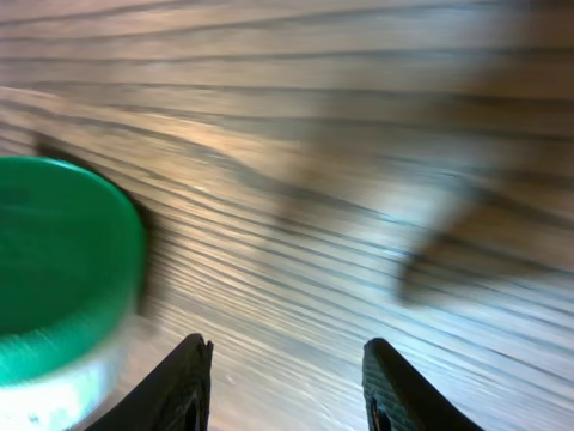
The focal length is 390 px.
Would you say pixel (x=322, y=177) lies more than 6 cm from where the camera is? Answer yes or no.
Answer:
yes
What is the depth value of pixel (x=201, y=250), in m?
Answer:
0.13 m or so.
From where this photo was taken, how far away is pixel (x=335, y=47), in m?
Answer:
Maybe 0.08 m.
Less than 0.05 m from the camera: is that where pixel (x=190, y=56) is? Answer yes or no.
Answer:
no
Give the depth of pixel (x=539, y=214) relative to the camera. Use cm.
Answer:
7 cm or so.
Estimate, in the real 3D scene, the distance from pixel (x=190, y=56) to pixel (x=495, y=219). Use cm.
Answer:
About 8 cm, straight-line.
